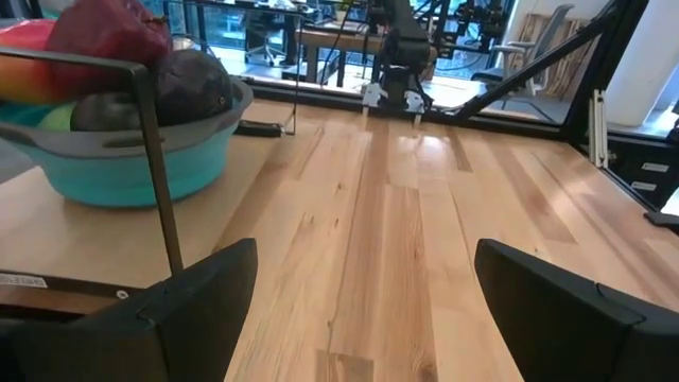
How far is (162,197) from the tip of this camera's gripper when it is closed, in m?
0.129

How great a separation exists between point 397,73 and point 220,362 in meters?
0.672

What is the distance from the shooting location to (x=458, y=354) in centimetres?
24.7

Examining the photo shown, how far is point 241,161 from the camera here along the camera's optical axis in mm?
379

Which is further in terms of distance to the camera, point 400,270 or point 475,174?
point 475,174

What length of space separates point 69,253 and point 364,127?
1.634 feet

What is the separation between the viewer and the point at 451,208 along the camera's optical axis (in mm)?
422

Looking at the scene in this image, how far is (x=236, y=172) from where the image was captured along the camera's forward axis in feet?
1.176

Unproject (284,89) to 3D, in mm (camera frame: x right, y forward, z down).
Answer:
(-126, 763, -233)

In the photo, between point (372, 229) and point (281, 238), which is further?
point (372, 229)

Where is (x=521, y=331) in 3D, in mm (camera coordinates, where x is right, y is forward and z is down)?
(45, 85, 34)

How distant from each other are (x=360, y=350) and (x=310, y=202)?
0.198 meters

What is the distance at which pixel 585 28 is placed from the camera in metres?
0.591

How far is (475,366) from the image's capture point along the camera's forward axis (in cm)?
24.0

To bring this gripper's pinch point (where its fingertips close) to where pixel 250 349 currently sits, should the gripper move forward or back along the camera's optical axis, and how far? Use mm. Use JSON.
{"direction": "forward", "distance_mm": 125}

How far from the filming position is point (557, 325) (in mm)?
73

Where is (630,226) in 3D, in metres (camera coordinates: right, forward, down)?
(0.362, 0.426, 0.040)

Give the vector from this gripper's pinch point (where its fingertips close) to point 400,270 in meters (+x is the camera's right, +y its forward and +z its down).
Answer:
(0.044, 0.210, 0.051)

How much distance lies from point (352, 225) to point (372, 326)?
13.0 centimetres

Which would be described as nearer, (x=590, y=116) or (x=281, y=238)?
(x=281, y=238)

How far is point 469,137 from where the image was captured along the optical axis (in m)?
0.655

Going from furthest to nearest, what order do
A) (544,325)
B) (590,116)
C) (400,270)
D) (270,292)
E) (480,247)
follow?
(590,116), (400,270), (270,292), (480,247), (544,325)

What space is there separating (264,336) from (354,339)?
0.065 meters

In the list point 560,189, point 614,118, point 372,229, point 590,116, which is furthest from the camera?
point 614,118

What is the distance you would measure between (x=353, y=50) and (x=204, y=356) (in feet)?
6.437

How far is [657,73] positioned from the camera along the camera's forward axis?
3.193 metres

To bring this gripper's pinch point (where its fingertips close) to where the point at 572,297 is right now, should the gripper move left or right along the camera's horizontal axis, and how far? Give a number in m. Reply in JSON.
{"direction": "right", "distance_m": 0.036}
